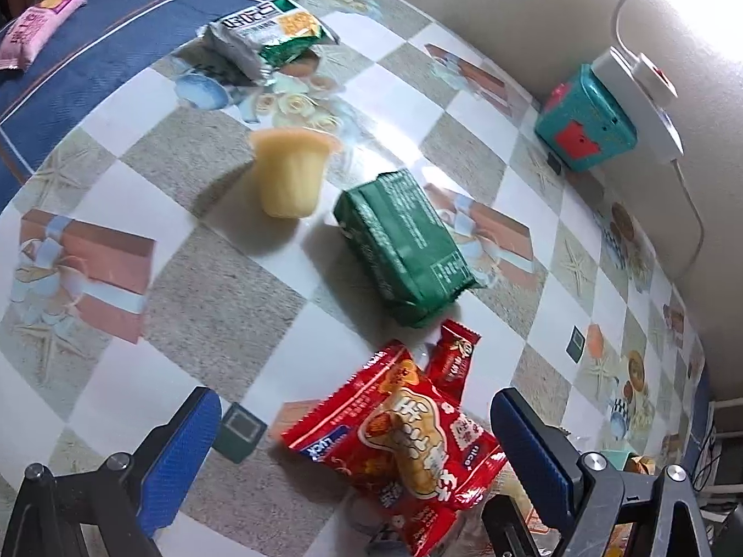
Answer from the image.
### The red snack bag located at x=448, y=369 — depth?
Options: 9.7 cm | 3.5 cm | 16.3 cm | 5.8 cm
16.3 cm

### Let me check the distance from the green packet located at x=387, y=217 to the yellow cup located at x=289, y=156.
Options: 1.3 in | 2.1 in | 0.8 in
2.1 in

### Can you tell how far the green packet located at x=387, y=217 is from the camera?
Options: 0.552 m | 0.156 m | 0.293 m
0.156 m

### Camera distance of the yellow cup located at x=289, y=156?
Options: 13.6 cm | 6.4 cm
13.6 cm

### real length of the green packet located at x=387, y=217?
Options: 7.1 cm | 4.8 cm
7.1 cm

